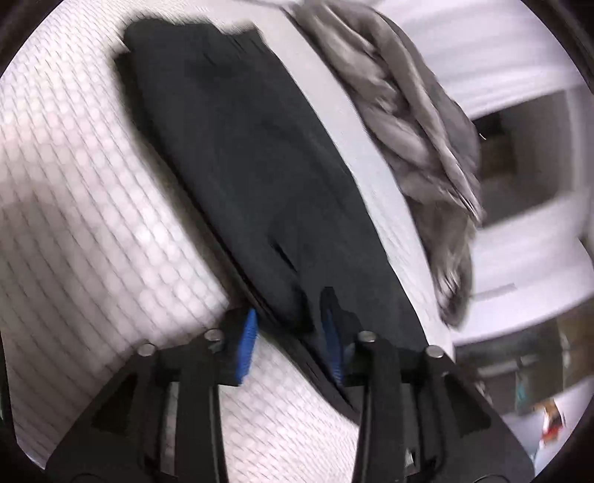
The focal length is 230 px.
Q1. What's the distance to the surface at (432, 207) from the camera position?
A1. Roughly 0.759 m

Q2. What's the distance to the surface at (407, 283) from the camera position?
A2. Roughly 0.521 m

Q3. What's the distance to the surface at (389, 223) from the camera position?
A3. Roughly 0.507 m

